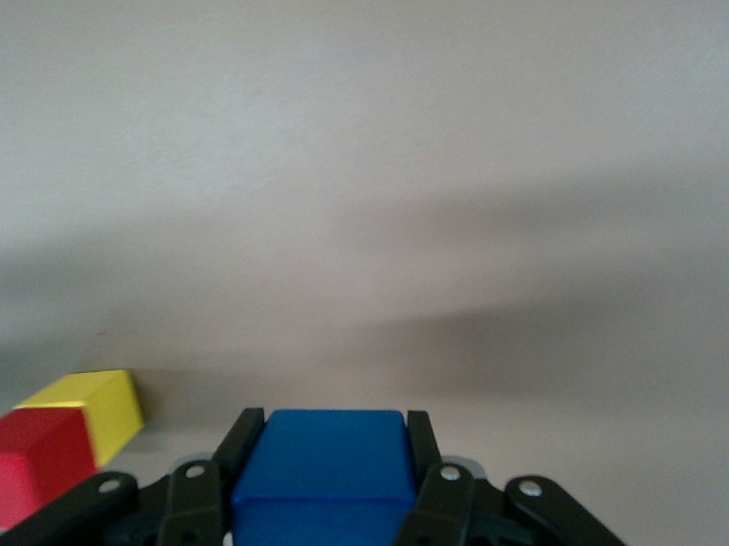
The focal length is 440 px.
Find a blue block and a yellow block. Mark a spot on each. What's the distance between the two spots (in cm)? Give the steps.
Blue block: at (324, 466), depth ≈ 12.7 cm
Yellow block: at (100, 407), depth ≈ 29.2 cm
Difference in the image plane ≈ 16.9 cm
Depth difference = 29.2 - 12.7 = 16.5 cm
Distance = √(difference in the image plane² + depth difference²) = √(16.9² + 16.5²) = 23.6 cm
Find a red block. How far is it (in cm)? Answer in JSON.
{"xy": [40, 466], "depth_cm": 23.9}
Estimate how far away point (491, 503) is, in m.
0.109
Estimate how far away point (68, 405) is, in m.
0.279
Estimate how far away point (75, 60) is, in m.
0.275
